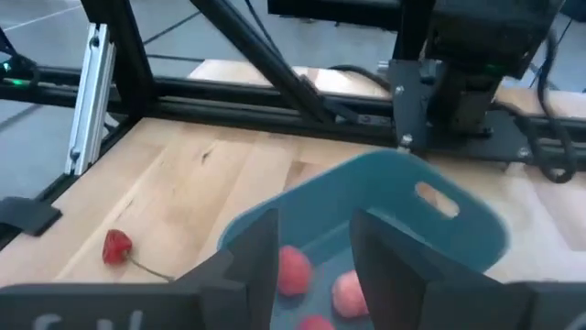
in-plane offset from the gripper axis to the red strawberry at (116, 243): left by 14.0 cm, down by 7.4 cm
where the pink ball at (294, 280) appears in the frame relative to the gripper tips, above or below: below
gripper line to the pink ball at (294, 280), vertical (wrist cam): down by 8.0 cm
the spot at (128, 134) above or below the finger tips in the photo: above
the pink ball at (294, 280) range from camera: 19.1 cm
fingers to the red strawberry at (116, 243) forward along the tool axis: 8.9 cm
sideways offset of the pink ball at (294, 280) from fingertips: left by 0.9 cm
